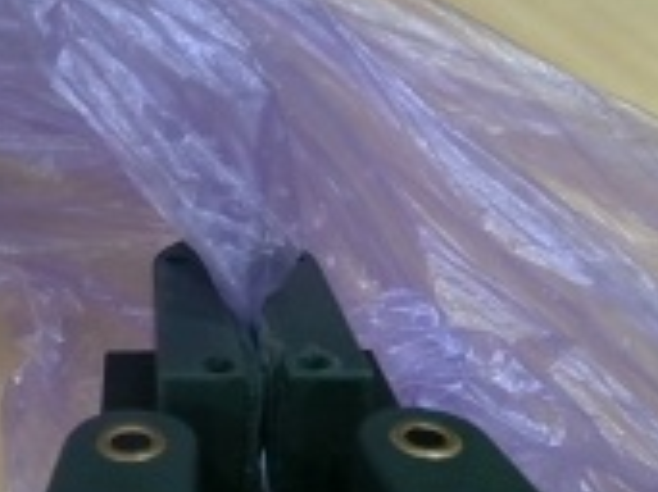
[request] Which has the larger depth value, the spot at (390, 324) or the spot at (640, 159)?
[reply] The spot at (640, 159)
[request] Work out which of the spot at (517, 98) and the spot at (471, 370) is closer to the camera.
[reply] The spot at (471, 370)
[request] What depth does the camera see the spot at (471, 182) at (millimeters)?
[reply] 185mm
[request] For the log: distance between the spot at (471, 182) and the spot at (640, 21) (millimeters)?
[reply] 105mm
